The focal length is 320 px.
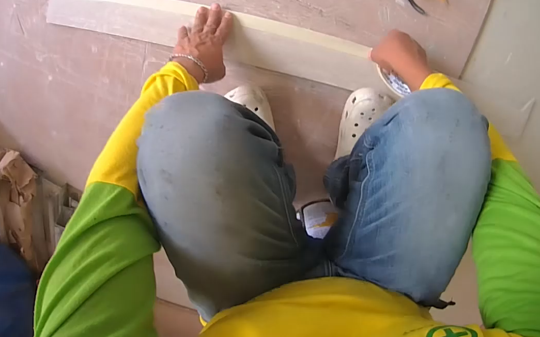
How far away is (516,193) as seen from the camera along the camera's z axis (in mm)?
256

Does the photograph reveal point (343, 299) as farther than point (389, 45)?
No

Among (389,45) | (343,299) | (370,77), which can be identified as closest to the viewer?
(343,299)

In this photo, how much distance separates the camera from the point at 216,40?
1.624 feet

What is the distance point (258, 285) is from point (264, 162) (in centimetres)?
14.3

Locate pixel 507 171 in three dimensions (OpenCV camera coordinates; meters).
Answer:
(0.248, 0.014, 0.270)

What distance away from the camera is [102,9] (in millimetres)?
523

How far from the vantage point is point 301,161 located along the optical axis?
27.77 inches

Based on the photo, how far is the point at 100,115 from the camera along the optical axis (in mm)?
634

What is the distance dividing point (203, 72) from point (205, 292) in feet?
0.97

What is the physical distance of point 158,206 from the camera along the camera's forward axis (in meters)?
0.26

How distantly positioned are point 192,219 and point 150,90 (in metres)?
0.21

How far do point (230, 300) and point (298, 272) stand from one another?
88 millimetres

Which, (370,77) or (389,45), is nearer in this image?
(389,45)

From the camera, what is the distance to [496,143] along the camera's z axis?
0.29 m

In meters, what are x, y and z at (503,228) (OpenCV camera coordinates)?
(0.218, 0.067, 0.244)

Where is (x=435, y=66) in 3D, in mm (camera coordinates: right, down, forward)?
(354, -210, 592)

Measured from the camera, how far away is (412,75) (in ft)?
1.41

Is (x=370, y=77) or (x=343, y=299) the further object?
(x=370, y=77)

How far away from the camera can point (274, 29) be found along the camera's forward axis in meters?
0.54

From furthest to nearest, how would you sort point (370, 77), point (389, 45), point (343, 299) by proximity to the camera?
1. point (370, 77)
2. point (389, 45)
3. point (343, 299)

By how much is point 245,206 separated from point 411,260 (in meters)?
0.17

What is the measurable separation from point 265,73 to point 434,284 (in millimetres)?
478
